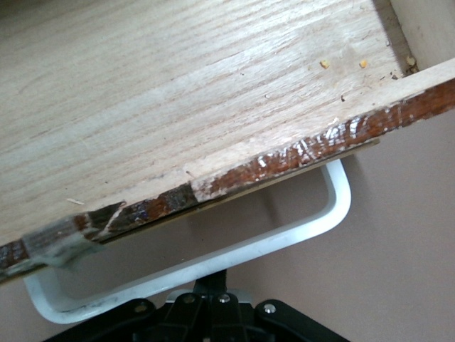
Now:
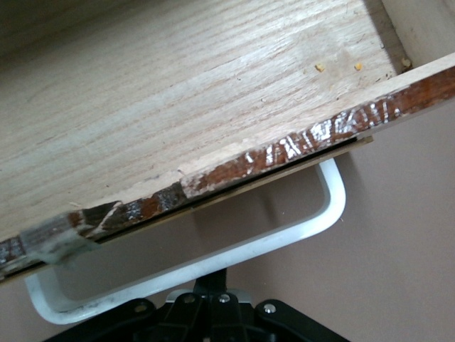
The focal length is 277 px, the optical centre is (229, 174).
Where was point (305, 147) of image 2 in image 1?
moved
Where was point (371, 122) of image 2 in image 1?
moved
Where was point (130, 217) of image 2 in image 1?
moved
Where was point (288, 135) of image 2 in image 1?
moved
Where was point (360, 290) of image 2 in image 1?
[360, 247]
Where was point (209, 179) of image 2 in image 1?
moved
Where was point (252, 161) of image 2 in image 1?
moved
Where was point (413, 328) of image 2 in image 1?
[413, 281]
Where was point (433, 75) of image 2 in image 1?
moved
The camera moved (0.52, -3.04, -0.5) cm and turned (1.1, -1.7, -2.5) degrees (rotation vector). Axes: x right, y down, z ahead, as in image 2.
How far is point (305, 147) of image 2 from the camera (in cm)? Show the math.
Match in image 1: it moved, so can't triangulate
Depth ≈ 10.5 cm
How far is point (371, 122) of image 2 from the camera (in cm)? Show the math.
Match in image 1: it moved, so can't triangulate
Depth ≈ 10.2 cm
